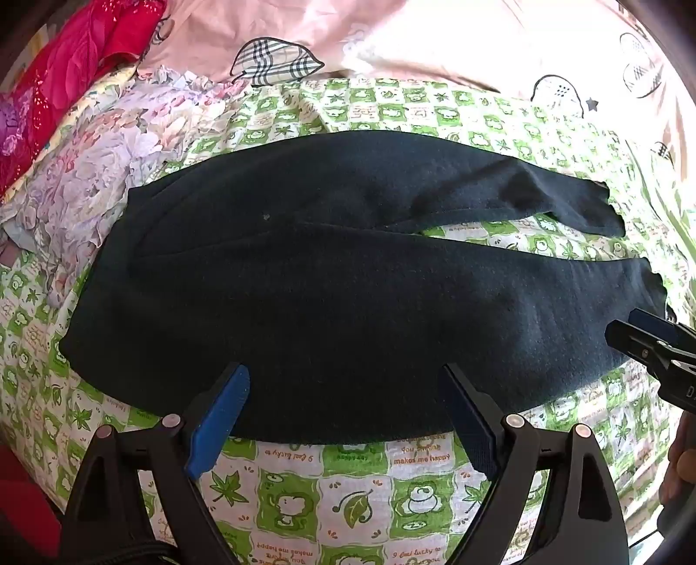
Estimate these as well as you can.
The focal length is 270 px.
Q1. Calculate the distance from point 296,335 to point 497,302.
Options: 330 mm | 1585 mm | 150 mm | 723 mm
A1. 150 mm

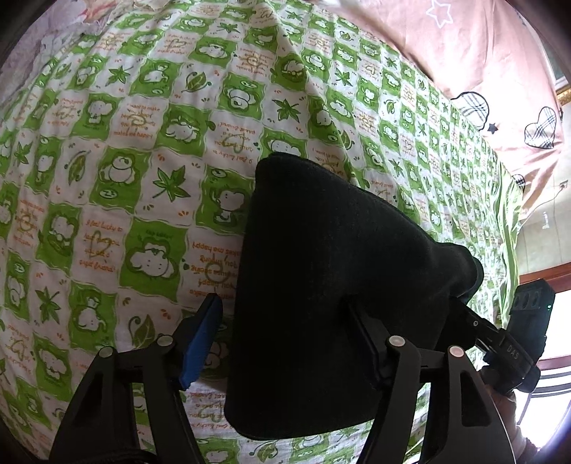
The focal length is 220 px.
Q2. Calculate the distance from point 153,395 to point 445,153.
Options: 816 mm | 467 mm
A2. 467 mm

